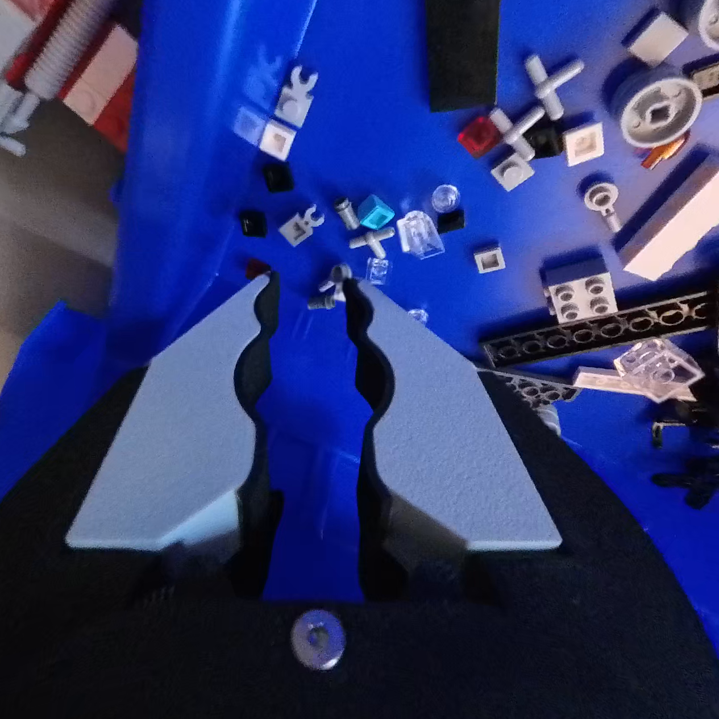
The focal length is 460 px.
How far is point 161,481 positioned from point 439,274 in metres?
0.11

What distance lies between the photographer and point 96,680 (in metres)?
0.05

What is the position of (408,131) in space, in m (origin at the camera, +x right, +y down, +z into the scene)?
(0.012, -0.061, 0.118)

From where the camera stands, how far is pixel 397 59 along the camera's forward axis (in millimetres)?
106

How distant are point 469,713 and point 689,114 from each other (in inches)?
4.70

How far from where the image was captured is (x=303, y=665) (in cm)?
5.1

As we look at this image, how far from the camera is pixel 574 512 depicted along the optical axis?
7.4 centimetres

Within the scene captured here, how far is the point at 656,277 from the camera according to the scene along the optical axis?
13.4cm

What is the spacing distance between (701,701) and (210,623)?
0.06 m

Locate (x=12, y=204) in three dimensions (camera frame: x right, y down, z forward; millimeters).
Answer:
(-133, -60, 158)

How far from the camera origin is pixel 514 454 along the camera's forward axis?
8.2cm

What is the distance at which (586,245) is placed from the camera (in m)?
0.14

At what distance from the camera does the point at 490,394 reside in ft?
0.31

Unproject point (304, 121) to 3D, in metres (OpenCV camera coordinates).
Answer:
(-0.016, -0.065, 0.119)

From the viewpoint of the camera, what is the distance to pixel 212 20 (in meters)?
0.07
